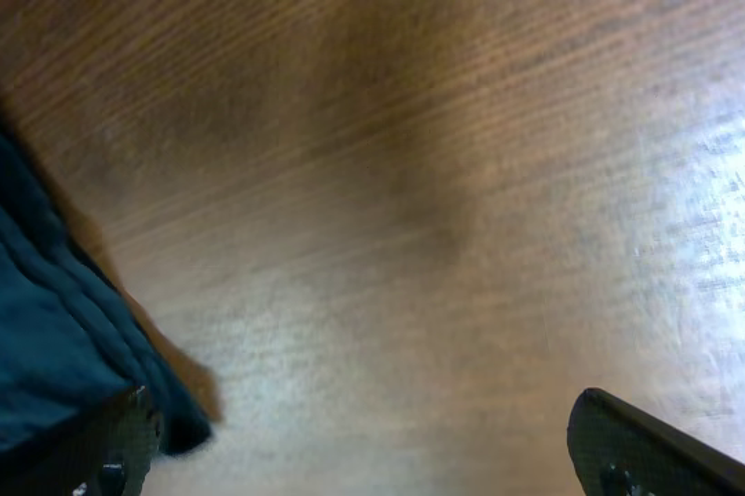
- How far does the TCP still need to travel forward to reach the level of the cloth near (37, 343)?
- Something like 0.088 meters.
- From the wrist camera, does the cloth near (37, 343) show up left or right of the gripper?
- Left, judging by the image.
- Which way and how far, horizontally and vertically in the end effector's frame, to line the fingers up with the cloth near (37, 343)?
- Move the gripper 0.144 meters to the left and 0.050 meters down.
